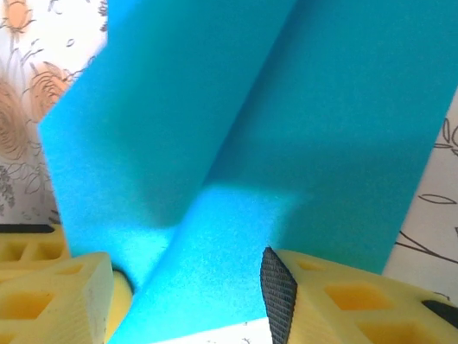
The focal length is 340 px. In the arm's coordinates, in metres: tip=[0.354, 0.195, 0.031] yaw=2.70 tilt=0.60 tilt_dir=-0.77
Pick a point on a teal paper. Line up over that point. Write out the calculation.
Teal paper: at (316, 171)
Where the gripper would land: (207, 247)
Offset right in the picture: about 0.029 m
Offset up in the picture: about 0.030 m
Picture right, in the arm's axes = (cos(yaw), sin(yaw)) = (cos(2.70), sin(2.70)) = (-0.904, 0.427)
Picture up, in the arm's axes = (-sin(yaw), cos(yaw)) = (-0.427, -0.904)
Move = offset right * picture right + offset up * picture up = 0.029 * (-0.904, 0.427) + 0.030 * (-0.427, -0.904) = (-0.039, -0.015) m
Goal = tip + move = (0.354, 0.195) + (-0.039, -0.015) = (0.315, 0.180) m
Length of the move = sqrt((-0.039)^2 + (-0.015)^2) = 0.042 m
Lined up before the move (within 0.02 m)? 0.042 >= 0.02, so no
